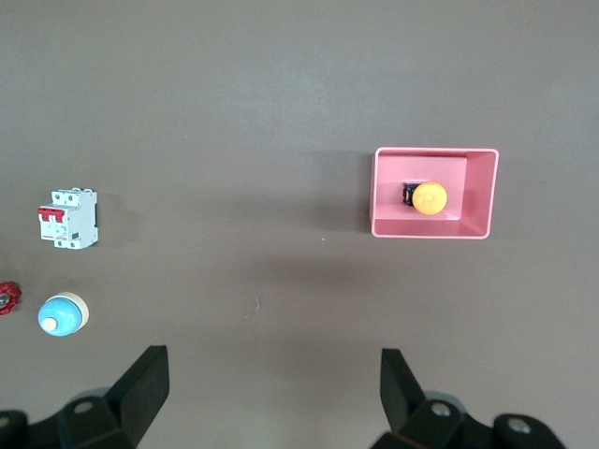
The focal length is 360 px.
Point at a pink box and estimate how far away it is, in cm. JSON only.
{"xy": [464, 170], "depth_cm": 49.4}
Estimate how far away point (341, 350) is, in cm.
55.8
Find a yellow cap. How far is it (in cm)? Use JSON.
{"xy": [429, 196], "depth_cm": 42.1}
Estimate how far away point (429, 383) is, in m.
0.565
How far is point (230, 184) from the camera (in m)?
0.508
